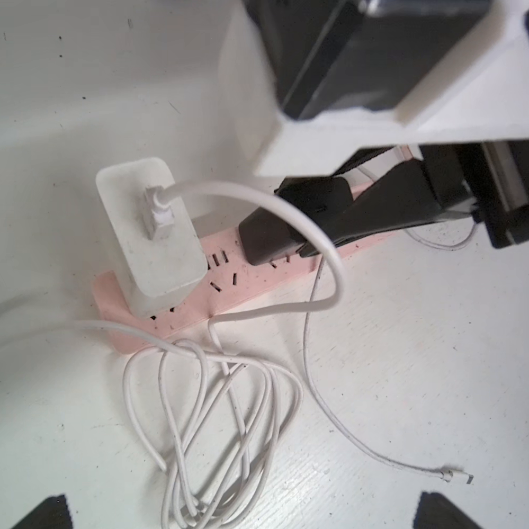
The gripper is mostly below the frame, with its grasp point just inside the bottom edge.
Right now, the pink power strip at pixel (235, 282) is 143 millimetres from the gripper tips.
Right now, the white adapter at pixel (154, 249) is 98 millimetres from the gripper tips.
